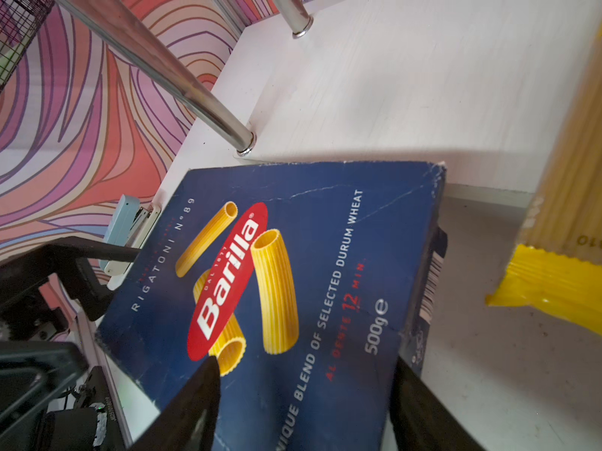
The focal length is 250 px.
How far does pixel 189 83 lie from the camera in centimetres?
22.7

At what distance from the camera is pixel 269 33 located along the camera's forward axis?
1.708 ft

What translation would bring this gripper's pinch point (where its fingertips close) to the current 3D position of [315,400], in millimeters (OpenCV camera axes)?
(8, 8, -6)

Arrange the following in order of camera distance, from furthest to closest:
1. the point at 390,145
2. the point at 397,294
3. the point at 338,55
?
the point at 338,55
the point at 390,145
the point at 397,294

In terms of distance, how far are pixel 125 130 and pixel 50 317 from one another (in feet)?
1.572

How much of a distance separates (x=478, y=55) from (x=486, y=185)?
0.091 m

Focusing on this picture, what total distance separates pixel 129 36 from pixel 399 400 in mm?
272

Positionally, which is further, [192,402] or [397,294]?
[397,294]

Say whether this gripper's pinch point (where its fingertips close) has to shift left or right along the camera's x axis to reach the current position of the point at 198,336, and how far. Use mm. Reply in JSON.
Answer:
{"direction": "left", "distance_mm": 51}

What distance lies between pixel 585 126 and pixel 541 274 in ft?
0.218

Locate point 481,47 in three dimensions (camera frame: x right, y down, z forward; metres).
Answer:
(0.120, -0.111, 0.170)

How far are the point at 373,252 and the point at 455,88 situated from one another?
5.41 inches

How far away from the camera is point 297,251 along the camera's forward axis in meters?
0.124

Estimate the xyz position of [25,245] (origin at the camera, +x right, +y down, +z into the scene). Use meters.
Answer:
(-0.537, 0.036, 0.484)

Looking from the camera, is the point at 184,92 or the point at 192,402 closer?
the point at 192,402

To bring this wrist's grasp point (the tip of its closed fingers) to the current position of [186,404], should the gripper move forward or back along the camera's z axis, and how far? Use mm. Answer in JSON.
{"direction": "back", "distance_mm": 25}

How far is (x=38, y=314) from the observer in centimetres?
18.6

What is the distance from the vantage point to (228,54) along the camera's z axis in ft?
2.145

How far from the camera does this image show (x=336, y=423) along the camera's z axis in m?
0.083

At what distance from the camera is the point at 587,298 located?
0.284 feet

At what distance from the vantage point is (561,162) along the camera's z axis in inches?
4.32

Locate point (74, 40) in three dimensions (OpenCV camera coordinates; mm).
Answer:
(-418, -321, 458)

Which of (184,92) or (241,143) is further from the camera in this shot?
(241,143)

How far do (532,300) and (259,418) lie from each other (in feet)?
0.363

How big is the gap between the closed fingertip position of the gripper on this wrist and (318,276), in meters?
0.036

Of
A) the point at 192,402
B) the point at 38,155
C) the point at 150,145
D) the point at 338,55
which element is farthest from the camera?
the point at 150,145

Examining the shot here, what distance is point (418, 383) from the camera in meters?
0.076
